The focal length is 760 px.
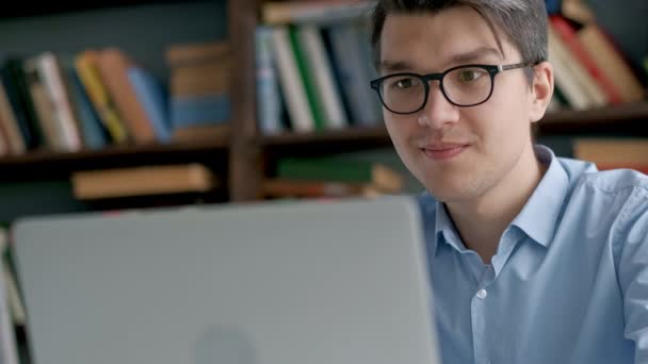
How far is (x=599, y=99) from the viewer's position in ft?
6.66

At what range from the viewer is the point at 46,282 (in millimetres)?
687

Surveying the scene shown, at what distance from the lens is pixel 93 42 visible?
2.58 meters

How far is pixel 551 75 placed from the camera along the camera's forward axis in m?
1.31

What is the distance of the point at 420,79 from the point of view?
1.20 m

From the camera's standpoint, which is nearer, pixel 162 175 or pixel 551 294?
pixel 551 294

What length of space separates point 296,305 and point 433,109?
618mm

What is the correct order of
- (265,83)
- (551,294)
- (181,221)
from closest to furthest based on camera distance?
(181,221) < (551,294) < (265,83)

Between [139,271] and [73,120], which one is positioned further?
[73,120]

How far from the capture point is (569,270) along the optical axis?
3.87 ft

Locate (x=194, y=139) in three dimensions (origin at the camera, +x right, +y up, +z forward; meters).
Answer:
(-0.38, 0.12, 2.26)

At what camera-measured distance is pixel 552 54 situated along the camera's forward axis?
2041 mm

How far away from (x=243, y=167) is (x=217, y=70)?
338 millimetres

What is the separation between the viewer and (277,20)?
2.18m

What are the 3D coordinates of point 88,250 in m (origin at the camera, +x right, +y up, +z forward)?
(-0.21, -0.06, 0.67)

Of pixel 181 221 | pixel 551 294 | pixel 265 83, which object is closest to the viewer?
pixel 181 221

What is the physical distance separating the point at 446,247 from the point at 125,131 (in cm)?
129

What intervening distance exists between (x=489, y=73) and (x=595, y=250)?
1.03 feet

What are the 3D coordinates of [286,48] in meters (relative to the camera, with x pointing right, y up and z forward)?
(-0.11, 0.38, 2.18)

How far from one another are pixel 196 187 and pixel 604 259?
1343mm

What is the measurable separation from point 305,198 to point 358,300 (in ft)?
5.14

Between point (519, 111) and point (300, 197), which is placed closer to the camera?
point (519, 111)

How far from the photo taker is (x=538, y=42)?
129 cm
